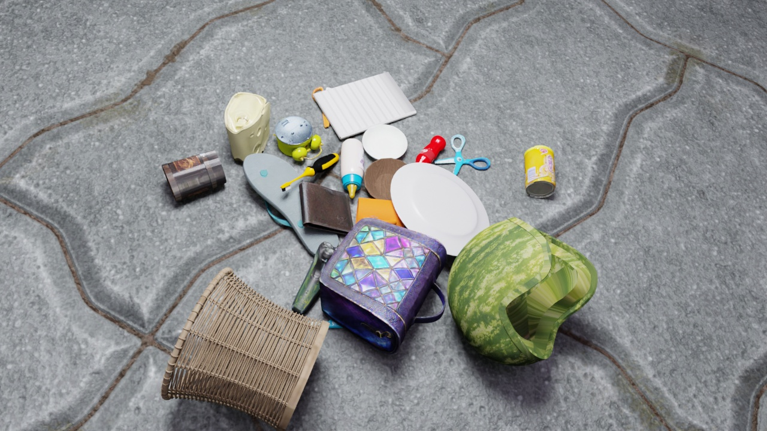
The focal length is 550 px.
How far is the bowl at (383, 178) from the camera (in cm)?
121.0
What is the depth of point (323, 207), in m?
1.119
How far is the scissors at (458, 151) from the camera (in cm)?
128.2
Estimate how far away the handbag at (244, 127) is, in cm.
118.8
